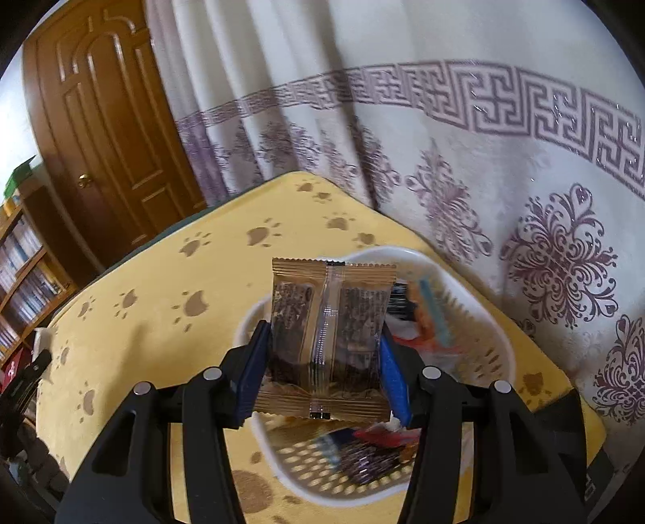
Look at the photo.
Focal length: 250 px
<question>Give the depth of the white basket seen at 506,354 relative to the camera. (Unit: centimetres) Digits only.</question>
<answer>11.9</answer>
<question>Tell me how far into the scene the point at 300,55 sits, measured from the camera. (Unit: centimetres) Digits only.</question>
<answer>23.2</answer>
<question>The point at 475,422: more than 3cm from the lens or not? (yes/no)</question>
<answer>yes</answer>
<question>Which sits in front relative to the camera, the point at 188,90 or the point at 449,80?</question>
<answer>point at 449,80</answer>
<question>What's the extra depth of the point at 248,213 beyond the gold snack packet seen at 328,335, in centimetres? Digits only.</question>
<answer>32.6</answer>
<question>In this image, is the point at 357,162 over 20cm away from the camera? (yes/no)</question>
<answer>yes</answer>
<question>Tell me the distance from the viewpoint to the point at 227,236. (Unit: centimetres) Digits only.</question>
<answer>39.5</answer>
